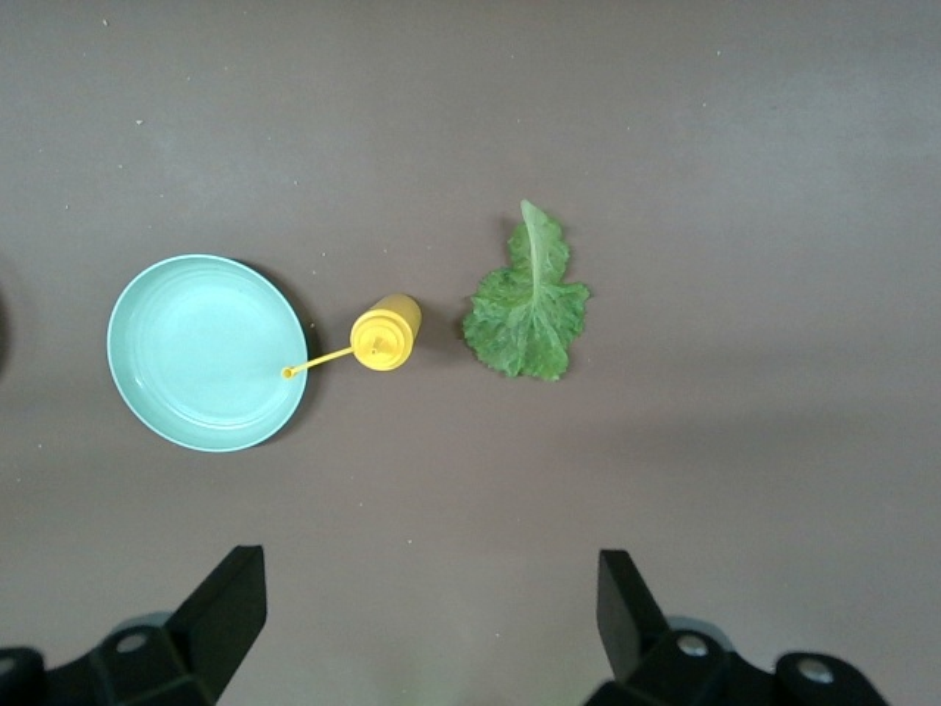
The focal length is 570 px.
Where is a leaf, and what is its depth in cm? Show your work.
Location: (524, 322)
Edges: (498, 371), (566, 244)
Size in the image = sqrt((566 - 498)^2 + (371 - 244)^2) = 144 px
Actual size ≈ 14.0 cm
Distance = focal length * actual size / size in the image = 570 * 14.0 / 144 = 55.4 cm
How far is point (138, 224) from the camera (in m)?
0.555
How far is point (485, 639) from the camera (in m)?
0.645
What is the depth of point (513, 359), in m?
0.567
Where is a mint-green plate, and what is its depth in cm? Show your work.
Location: (203, 334)
Edges: (108, 353), (306, 353)
Size in the image = 306 - 108 = 198 px
Actual size ≈ 19.7 cm
Distance = focal length * actual size / size in the image = 570 * 19.7 / 198 = 56.7 cm
